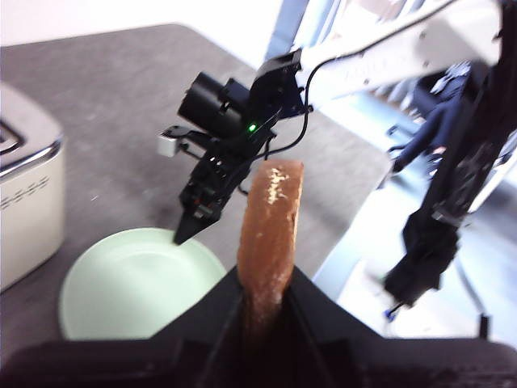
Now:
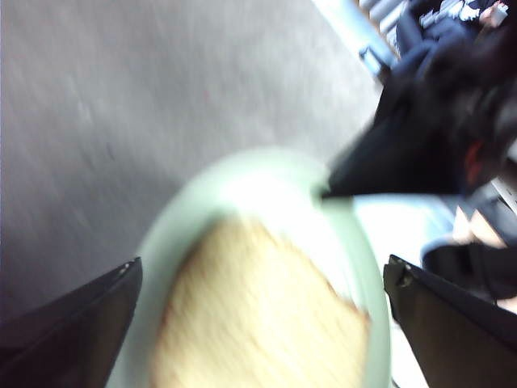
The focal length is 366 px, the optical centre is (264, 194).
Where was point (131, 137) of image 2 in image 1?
[172, 201]
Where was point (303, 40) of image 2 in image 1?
[293, 124]
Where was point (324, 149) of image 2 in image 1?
[320, 191]
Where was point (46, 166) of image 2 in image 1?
[124, 221]
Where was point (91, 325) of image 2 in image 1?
on the gripper
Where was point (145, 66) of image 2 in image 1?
[178, 162]
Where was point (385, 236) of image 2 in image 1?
[388, 245]
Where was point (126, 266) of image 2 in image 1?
on the gripper
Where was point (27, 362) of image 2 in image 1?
on the gripper
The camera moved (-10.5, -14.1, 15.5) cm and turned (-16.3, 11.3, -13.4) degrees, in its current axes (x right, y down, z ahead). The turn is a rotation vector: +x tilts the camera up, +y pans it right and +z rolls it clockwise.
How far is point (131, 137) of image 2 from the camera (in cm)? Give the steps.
Match in image 1: (172, 201)
Lens distortion: small
Without the rotation = (172, 201) rotated by (16.3, -11.3, 13.4) degrees = (98, 58)
Parallax in y = 58 − 137 = -79 px
Pixels from centre = 58 − 194 = -136 px
Depth = (focal length × move down − pixels from centre × move ahead) ÷ parallax = (366 × (-14.1) − (-136) × 15.5) ÷ (-79) = (-5160.6 − (-2108)) ÷ (-79) = -3052.6 ÷ (-79) = 38.6 cm
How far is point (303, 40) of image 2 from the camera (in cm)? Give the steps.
Match in image 1: (293, 124)
Lens distortion: small
Without the rotation = (293, 124) rotated by (16.3, -11.3, 13.4) degrees = (250, 8)
Parallax in x = 250 − 303 = -53 px
Pixels from centre = 250 − 264 = -14 px
Depth = (focal length × move right − pixels from centre × move ahead) ÷ parallax = (366 × (-10.5) − (-14) × 15.5) ÷ (-53) = (-3843 − (-217)) ÷ (-53) = -3626 ÷ (-53) = 68.4 cm
